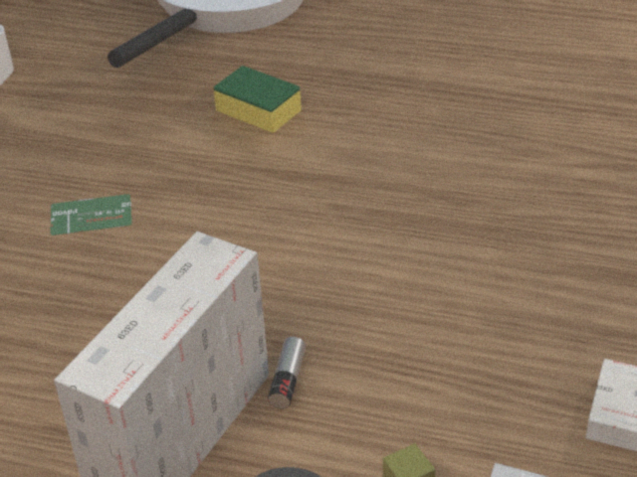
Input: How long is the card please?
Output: 3.4 inches
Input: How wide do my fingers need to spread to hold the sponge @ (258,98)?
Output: 2.5 inches
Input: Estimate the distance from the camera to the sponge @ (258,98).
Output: 53.1 inches
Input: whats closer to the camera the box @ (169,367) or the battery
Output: The box
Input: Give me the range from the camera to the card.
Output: 49.4 inches
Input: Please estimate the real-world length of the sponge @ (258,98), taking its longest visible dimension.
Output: 3.8 inches
